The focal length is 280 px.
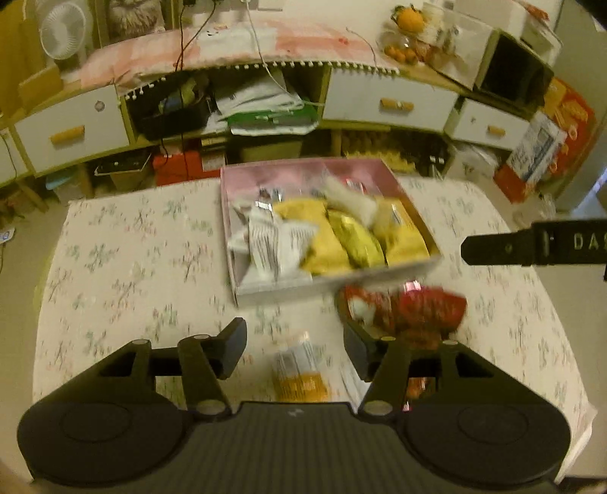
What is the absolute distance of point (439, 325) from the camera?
10.69 inches

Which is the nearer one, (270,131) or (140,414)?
(140,414)

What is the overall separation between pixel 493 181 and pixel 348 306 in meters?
1.295

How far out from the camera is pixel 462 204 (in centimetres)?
44.9

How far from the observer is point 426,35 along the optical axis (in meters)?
0.673

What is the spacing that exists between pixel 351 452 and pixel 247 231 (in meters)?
0.267

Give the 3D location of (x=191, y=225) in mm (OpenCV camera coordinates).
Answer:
(-135, -45, 351)

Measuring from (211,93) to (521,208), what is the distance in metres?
1.376

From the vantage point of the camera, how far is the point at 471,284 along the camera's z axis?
34.7cm

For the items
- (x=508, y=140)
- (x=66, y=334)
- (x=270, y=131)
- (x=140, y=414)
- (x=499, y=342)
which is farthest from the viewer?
(x=508, y=140)

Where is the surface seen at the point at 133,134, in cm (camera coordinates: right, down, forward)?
(-43.6, -33.9, 62.0)

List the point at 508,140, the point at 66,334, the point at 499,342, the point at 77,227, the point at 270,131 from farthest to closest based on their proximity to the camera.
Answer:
the point at 508,140 > the point at 270,131 > the point at 77,227 > the point at 499,342 > the point at 66,334

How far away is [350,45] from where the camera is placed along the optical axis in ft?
1.970

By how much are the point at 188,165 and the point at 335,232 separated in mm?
627

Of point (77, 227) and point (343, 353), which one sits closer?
point (343, 353)

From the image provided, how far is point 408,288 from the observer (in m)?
0.303

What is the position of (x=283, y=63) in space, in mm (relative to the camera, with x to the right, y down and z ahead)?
(-27, -481, 573)

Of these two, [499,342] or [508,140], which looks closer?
[499,342]

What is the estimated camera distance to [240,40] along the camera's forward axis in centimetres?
53.5

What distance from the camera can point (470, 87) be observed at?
669 millimetres

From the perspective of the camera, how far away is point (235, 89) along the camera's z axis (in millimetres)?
680

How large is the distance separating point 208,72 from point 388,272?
2.650 ft

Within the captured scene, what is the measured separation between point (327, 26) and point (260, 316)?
0.846 meters
